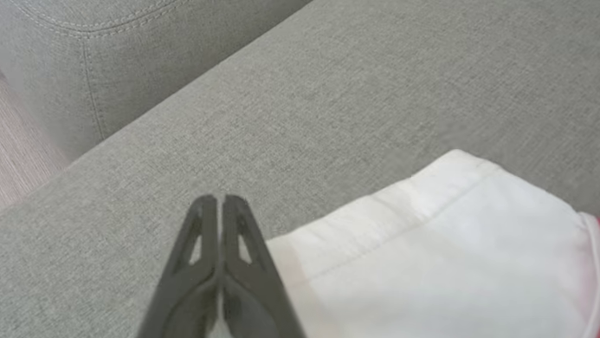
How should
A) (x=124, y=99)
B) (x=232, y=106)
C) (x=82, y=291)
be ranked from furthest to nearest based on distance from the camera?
1. (x=124, y=99)
2. (x=232, y=106)
3. (x=82, y=291)

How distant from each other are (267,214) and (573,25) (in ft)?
0.697

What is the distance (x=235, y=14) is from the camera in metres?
0.370

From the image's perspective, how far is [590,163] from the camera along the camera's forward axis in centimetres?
21.9

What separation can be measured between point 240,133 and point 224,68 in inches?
2.38

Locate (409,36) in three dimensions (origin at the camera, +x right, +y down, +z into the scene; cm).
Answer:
(6.3, -7.8, 26.5)

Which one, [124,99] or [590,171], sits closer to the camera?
[590,171]

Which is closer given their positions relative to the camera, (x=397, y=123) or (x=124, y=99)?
(x=397, y=123)

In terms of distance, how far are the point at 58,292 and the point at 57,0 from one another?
255 mm

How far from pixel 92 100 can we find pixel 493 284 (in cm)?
31.1

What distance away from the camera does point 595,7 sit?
28.2 cm

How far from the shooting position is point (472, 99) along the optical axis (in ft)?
0.782

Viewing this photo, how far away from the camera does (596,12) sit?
279mm

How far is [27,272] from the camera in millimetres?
180

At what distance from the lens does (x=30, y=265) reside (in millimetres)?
181

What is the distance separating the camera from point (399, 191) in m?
0.204

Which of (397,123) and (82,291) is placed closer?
(82,291)

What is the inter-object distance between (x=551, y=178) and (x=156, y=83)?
280 mm

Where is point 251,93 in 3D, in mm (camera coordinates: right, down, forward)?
(-28, -44, 245)

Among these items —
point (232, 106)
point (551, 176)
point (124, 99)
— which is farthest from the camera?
point (124, 99)

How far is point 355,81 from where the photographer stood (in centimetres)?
24.5

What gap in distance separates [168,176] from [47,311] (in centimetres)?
8.5

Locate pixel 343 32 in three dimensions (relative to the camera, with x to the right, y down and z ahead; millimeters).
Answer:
(26, -85, 274)
